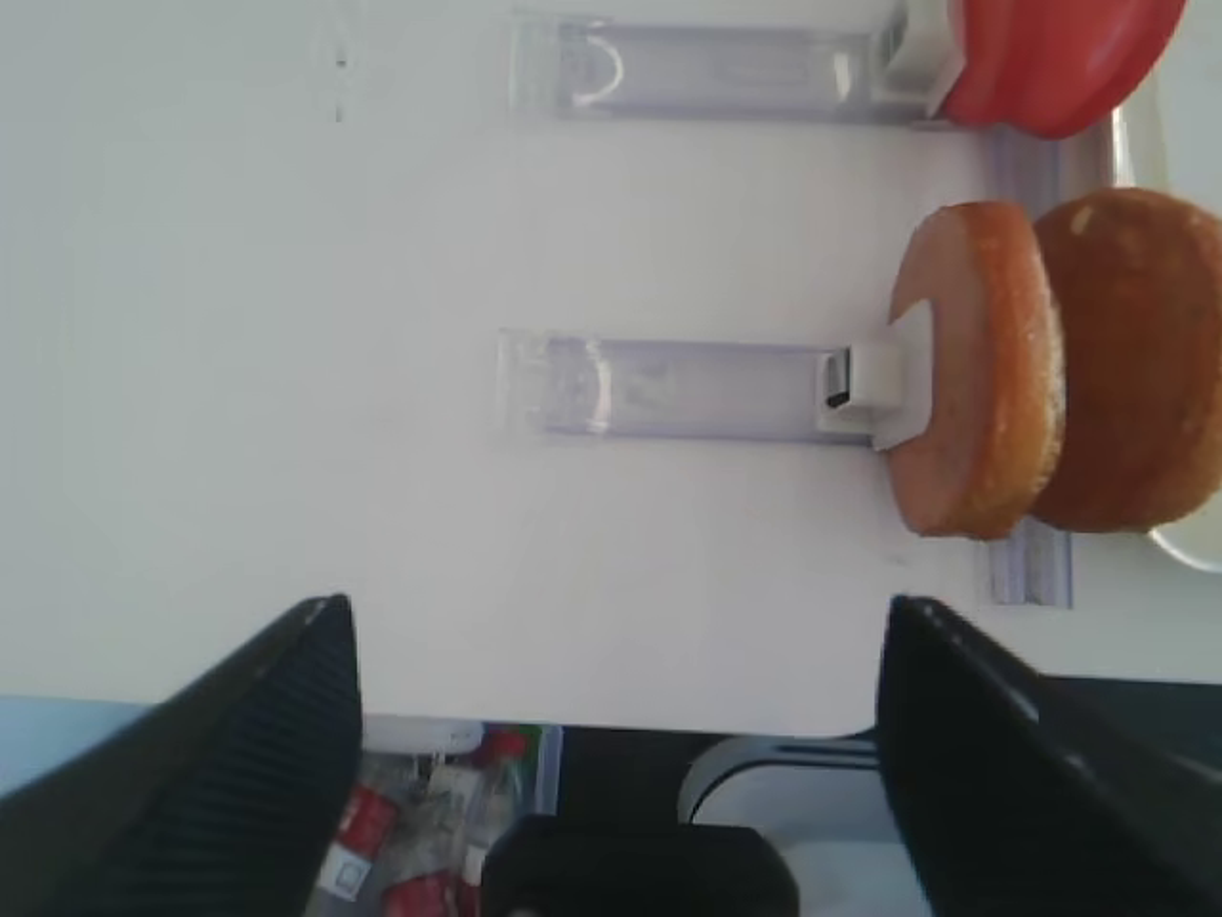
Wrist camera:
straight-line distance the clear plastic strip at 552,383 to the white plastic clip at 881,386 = 10.8 centimetres
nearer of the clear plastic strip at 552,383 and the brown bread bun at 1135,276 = The brown bread bun
